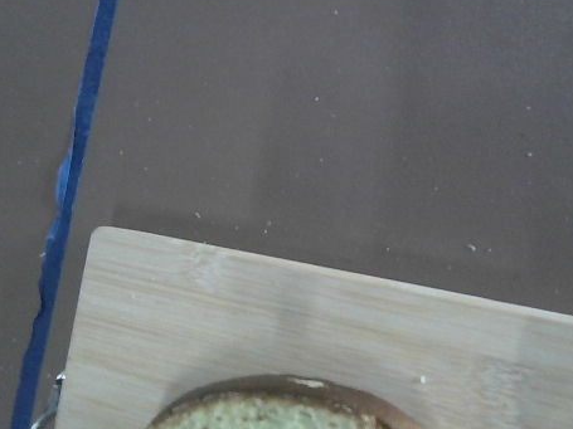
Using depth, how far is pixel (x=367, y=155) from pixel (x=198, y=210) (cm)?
Pixel (x=198, y=210) lies at a distance from pixel (x=367, y=155) of about 7.4 cm.
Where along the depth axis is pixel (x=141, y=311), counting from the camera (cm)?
From where the picture was taken, pixel (x=141, y=311) is about 23.0 cm away.
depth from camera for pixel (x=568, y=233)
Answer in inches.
From the lens, pixel (x=568, y=233) is about 7.7 in away.
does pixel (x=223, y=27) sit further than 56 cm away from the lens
No
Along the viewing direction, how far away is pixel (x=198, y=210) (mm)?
Along the camera's viewing axis, pixel (x=198, y=210) is 244 mm out.
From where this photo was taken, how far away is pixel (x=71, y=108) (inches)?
The distance from the camera to pixel (x=71, y=108) is 10.6 in.
